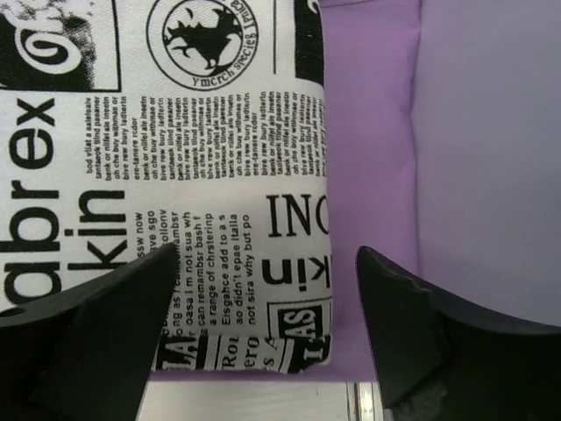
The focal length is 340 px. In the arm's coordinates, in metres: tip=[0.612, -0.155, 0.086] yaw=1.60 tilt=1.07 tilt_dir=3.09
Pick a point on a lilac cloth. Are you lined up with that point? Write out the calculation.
Lilac cloth: pixel (371, 35)
Going straight down, the gripper lands at: (264, 254)
Error right in the image ~ 0.061 m
Error up in the image ~ 0.127 m
Image right, in the arm's axes = (cos(yaw), sin(yaw)) = (cos(1.60), sin(1.60)) = (-0.029, 1.000)
Image up, in the arm's axes = (-sin(yaw), cos(yaw)) = (-1.000, -0.029)
Move = error right * image right + error up * image up = 0.061 * (-0.029, 1.000) + 0.127 * (-1.000, -0.029) = (-0.129, 0.057) m
New position = tip + move = (0.612, -0.155) + (-0.129, 0.057) = (0.483, -0.098) m
Distance to move = sqrt((-0.129)**2 + 0.057**2) = 0.141 m
Lined up (within 0.02 m)? 0.141 >= 0.02, so no
